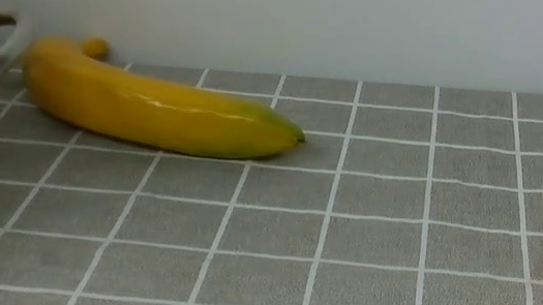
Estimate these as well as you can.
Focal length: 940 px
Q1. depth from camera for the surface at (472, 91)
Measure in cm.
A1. About 53.1 centimetres

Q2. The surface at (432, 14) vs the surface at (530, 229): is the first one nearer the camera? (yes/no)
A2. No

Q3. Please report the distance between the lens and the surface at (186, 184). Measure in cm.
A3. About 44.5 centimetres

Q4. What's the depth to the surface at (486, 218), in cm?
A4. About 41.8 centimetres

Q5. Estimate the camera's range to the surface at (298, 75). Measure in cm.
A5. About 55.1 centimetres

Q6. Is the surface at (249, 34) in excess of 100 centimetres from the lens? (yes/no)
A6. No

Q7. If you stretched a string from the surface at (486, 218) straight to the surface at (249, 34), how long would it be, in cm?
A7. About 20.1 centimetres

